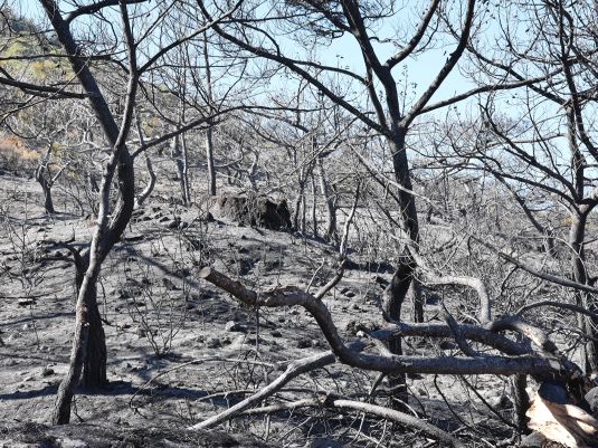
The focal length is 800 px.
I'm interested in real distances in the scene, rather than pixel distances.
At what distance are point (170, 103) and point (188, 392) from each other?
9.52 metres

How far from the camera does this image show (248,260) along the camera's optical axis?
12.7m

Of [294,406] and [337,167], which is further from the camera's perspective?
[337,167]

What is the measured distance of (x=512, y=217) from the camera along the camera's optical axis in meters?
10.7

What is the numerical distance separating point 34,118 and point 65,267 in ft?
44.3

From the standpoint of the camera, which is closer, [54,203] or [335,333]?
[335,333]

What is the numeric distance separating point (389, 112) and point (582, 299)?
8.03ft

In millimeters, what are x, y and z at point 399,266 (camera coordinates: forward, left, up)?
(7398, -931, -393)

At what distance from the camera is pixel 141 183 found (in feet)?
91.1

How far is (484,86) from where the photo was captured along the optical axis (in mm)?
7521

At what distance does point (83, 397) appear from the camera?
7.23 m

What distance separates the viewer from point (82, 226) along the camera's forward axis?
1551 centimetres

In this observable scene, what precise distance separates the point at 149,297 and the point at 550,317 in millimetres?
5416

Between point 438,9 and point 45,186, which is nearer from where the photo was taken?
point 438,9

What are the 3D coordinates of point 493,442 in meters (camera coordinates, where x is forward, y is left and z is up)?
(4.79, -1.16, -1.31)

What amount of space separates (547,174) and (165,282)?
5757 mm

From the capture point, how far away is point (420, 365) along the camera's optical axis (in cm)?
336

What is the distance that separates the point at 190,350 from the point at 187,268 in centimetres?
304

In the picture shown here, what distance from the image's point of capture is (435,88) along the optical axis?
24.5 feet

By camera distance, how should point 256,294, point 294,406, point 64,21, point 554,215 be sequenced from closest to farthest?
point 256,294, point 294,406, point 64,21, point 554,215

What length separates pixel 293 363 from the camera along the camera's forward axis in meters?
3.54

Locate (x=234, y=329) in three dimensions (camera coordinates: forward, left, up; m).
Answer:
(9.79, 0.80, -1.29)

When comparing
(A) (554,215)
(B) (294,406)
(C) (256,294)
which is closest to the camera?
(C) (256,294)
